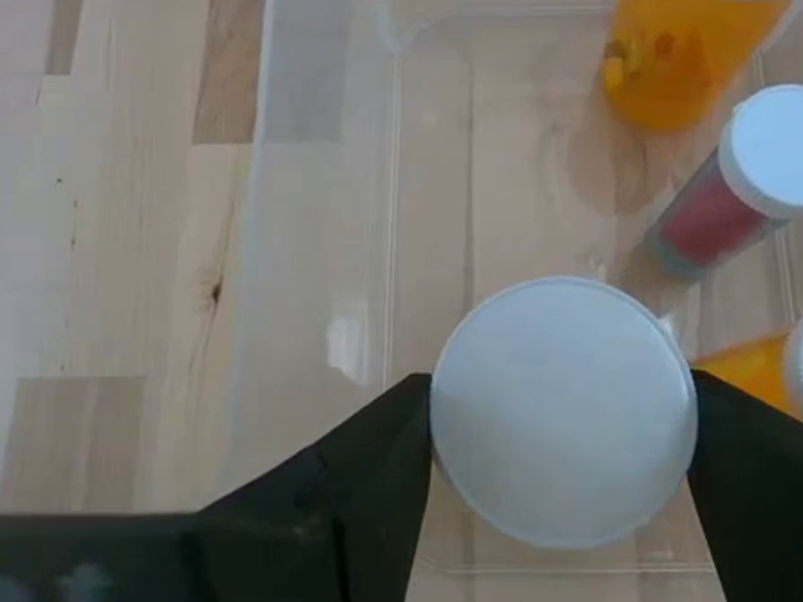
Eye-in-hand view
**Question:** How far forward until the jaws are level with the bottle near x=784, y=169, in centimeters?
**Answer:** 1.6 cm

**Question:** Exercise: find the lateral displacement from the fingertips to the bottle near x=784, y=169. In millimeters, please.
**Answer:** right by 47 mm

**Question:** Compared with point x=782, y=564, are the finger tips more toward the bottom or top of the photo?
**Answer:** top

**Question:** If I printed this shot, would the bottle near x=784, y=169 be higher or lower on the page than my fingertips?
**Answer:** higher

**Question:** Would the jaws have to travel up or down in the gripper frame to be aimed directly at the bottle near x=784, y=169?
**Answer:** up

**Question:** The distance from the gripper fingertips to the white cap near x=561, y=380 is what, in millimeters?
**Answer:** 16 mm

